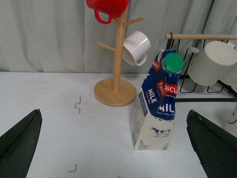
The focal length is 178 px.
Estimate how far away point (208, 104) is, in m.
0.50
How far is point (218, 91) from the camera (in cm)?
54.8
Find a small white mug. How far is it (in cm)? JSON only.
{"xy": [136, 47], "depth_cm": 45.6}
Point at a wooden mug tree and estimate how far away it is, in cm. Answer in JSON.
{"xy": [118, 53], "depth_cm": 45.3}
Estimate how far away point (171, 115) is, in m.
0.29
